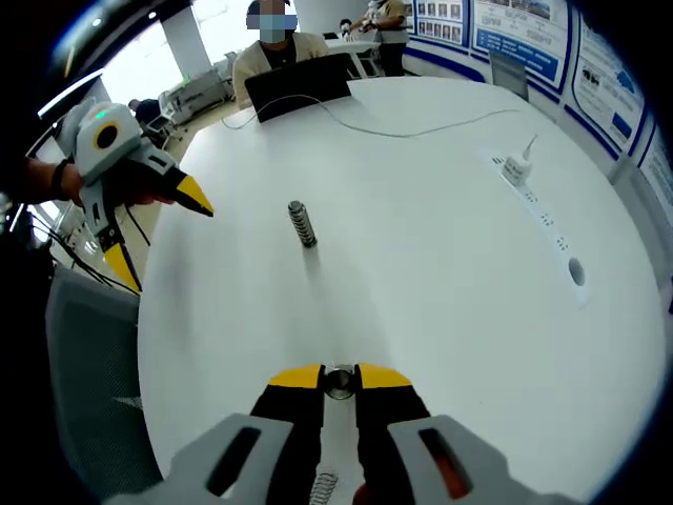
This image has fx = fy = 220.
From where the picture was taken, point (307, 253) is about 22.1 cm away.
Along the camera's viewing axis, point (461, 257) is 19.9 cm out.
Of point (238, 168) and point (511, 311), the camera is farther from point (238, 168).
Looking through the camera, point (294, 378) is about 8.6 cm away.
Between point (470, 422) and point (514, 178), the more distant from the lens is point (514, 178).
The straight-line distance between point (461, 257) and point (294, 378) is 18.9 cm.
